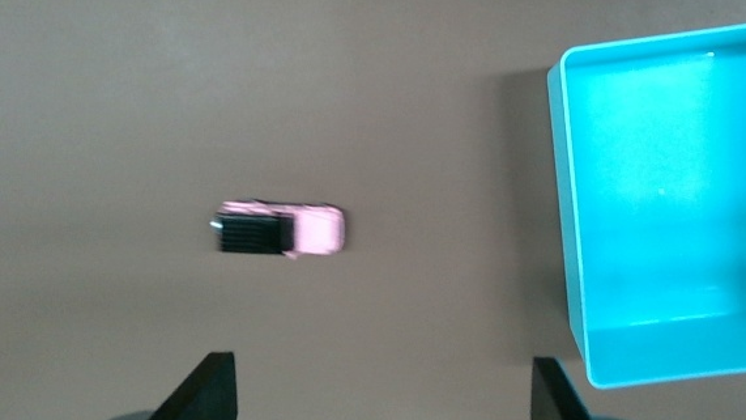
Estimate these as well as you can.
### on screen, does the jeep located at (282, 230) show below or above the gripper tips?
above

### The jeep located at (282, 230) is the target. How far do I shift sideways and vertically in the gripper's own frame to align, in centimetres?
left 13.7; down 3.8

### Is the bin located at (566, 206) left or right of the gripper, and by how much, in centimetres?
right 16.1

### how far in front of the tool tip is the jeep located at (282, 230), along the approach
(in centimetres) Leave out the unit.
39.0

